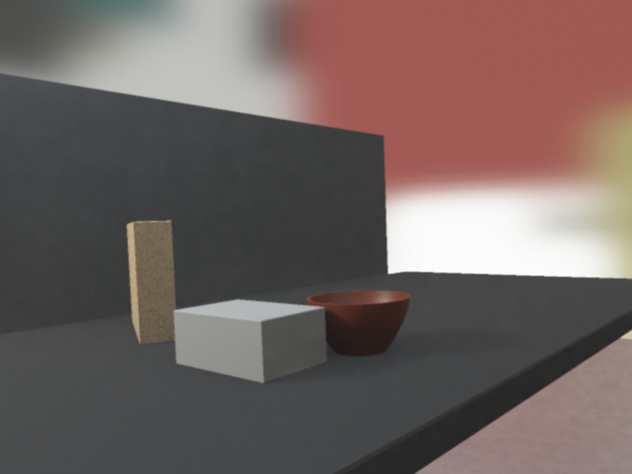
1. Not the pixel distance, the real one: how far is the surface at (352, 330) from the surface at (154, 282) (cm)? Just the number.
27
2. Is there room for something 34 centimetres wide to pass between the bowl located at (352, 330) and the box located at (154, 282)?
No
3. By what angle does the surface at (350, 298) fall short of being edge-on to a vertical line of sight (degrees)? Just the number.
12
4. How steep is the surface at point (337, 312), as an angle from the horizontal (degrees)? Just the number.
78
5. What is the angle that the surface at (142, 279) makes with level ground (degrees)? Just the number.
90
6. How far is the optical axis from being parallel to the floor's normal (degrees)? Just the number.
89
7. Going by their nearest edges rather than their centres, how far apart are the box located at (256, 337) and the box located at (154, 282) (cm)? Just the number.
10
